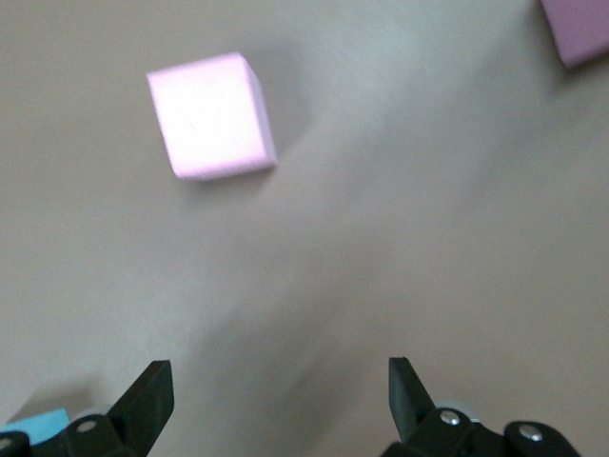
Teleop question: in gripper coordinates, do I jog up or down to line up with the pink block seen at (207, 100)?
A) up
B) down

A

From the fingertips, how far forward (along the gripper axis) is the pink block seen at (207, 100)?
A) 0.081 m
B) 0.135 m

A

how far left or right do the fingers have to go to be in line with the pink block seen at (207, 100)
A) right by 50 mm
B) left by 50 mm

B

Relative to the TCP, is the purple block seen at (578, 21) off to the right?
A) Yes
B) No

A

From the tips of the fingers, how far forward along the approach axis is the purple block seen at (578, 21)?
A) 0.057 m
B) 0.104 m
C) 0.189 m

B

